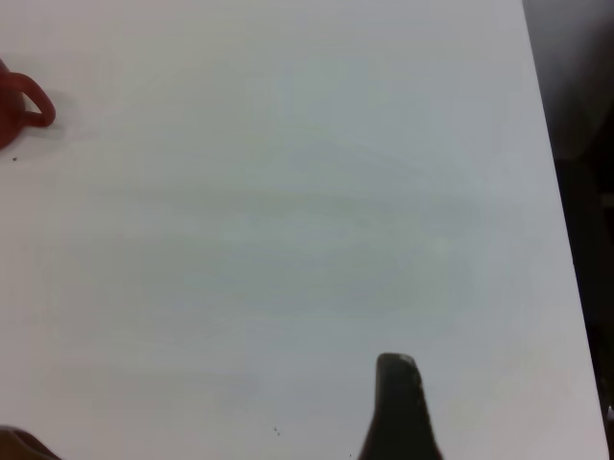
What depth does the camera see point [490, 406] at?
457 millimeters
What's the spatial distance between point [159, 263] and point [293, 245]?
117 millimeters
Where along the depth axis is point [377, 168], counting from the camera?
565 millimeters
